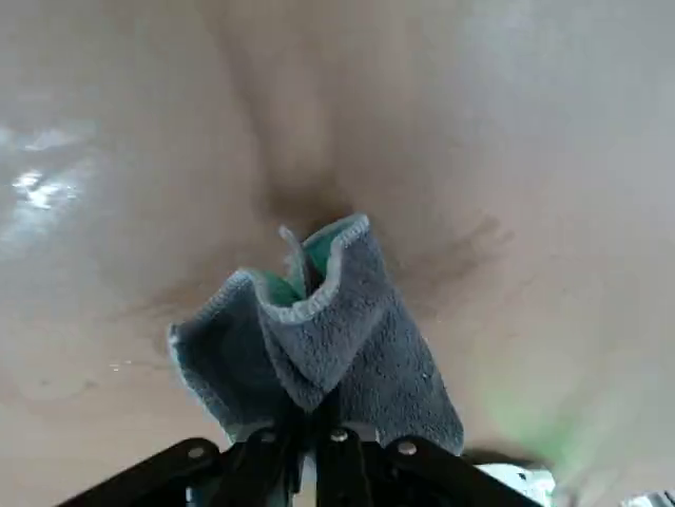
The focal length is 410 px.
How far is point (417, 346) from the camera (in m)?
0.147
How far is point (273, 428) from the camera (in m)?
0.112
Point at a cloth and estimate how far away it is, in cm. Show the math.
Location: (266, 338)
Edges: (219, 421), (416, 328)
Span in the image = sqrt((416 - 219)^2 + (421 - 328)^2) = 218 px
Actual span: about 7.6 cm
Depth = focal length * actual span / span in the image = 410 * 7.6 / 218 = 14.3 cm
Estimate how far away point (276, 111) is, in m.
0.157
